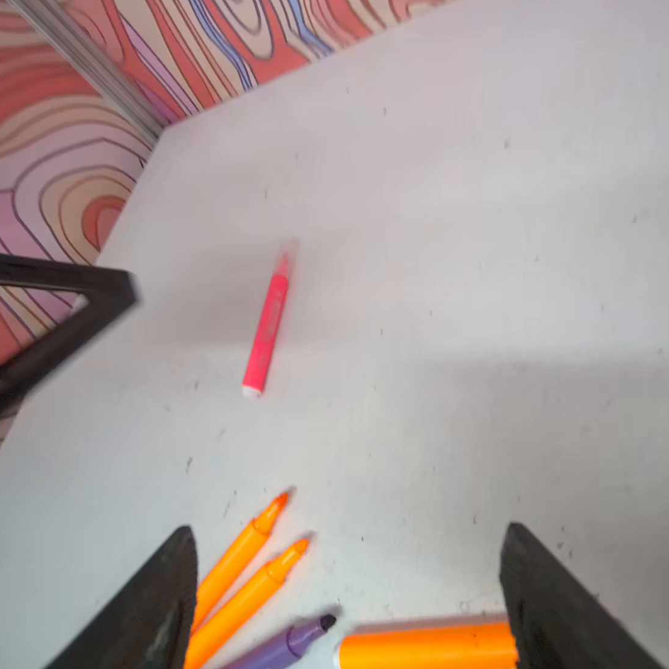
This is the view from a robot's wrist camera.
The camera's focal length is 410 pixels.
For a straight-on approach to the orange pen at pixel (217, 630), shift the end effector eight centimetres to the left and seventeen centimetres down.
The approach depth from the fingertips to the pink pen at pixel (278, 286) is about twenty-seven centimetres.
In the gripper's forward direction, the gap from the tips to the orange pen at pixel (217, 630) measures seven centimetres.
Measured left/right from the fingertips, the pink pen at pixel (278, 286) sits six centimetres to the left.
